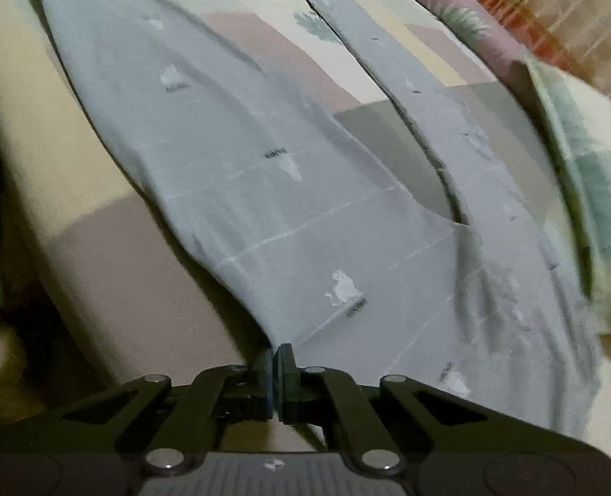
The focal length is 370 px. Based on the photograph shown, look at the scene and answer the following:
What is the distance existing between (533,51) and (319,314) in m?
2.559

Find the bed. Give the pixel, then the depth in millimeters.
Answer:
[56, 186], 168 millimeters

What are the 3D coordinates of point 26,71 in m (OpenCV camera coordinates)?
(-0.202, -0.136, 0.188)

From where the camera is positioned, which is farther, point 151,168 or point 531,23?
point 531,23

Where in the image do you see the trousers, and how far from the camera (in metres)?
(287, 206), 0.227 metres

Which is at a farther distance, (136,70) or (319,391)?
(136,70)

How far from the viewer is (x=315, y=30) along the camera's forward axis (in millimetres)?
396

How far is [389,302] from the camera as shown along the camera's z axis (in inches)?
8.98

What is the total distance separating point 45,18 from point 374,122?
0.331m

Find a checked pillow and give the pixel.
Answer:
(591, 162)

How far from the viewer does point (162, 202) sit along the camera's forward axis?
0.618 feet

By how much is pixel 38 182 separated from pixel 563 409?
0.436 meters

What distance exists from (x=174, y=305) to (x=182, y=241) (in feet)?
0.112

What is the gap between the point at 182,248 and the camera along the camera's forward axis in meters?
0.185

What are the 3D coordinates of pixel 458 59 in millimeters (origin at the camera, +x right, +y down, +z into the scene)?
(327, -398, 648)

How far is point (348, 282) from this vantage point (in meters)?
0.220

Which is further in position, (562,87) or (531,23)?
(531,23)

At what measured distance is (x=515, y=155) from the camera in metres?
0.505

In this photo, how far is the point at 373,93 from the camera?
36.5 centimetres

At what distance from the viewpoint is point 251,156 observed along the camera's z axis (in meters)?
0.234
